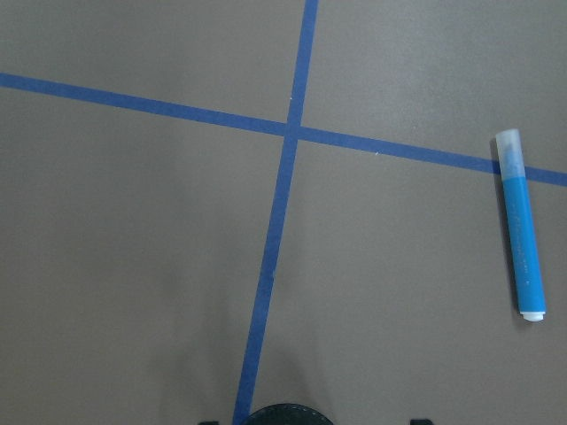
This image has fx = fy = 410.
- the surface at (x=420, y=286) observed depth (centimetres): 28.2
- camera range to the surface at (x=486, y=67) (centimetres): 31.6
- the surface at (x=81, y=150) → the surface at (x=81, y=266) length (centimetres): 8.0
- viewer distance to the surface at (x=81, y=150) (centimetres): 28.7
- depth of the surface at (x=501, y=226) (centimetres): 29.3
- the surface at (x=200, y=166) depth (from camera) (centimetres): 28.9
